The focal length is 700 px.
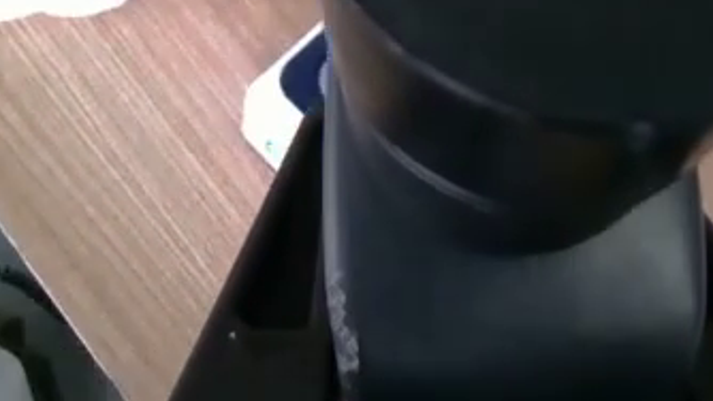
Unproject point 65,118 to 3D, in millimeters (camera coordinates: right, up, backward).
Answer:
(-132, 38, -321)

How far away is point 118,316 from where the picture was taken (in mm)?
299

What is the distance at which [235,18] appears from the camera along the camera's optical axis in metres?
0.339

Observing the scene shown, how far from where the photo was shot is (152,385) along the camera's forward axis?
0.292 meters

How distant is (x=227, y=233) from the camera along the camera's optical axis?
1.010ft

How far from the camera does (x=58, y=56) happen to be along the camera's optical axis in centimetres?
32.8

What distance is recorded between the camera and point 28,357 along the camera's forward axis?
905mm

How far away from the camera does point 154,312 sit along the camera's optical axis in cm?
30.0

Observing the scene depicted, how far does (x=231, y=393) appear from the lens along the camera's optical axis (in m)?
0.078

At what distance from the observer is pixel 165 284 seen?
0.996ft

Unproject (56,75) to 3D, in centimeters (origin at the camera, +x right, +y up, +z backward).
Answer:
(-13.8, 5.8, -32.5)
